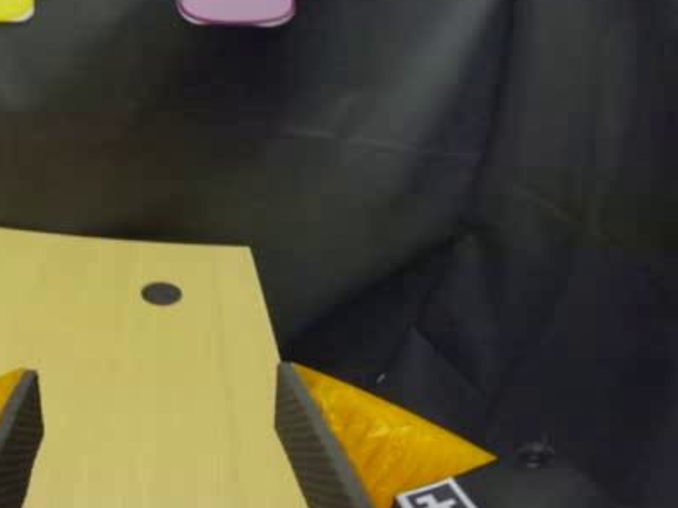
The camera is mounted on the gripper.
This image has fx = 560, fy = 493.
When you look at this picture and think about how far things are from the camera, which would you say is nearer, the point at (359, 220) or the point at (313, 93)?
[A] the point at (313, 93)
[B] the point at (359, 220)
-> A
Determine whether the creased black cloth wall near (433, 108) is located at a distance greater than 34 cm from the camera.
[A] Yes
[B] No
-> A
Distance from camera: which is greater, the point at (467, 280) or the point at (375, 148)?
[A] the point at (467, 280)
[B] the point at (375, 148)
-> A
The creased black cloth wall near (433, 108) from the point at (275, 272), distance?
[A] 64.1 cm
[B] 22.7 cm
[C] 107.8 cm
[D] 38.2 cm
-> D
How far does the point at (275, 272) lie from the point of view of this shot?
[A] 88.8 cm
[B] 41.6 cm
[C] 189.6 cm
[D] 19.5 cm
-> A
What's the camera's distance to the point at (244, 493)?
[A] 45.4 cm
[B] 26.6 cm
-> A
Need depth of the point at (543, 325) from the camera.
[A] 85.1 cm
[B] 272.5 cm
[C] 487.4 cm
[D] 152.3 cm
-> A
